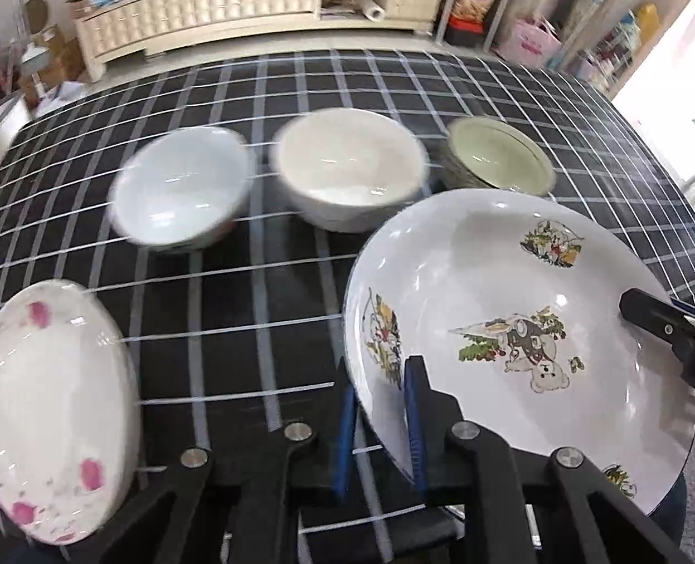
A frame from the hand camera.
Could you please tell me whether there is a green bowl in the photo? Yes, there is.
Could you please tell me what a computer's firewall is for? Blocking unwanted network traffic
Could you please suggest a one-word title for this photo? Tableware
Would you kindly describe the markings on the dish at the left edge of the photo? Pink floral markings
Need depth of the point at [497, 158] from the camera. 297 mm.
